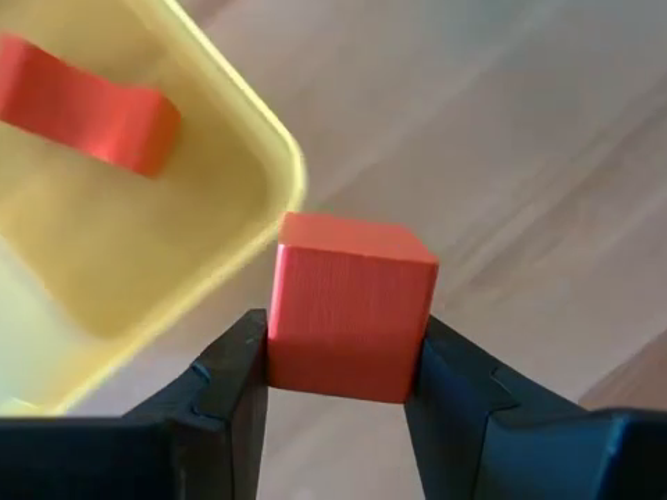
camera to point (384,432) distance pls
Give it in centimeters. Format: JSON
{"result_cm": 19.6}
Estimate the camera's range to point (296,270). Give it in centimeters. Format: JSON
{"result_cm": 8.3}
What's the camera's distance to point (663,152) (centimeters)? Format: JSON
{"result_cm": 19.9}
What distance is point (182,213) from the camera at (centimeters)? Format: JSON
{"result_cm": 18.5}
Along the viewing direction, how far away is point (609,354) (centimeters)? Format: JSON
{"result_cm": 20.2}
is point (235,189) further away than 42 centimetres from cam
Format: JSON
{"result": false}
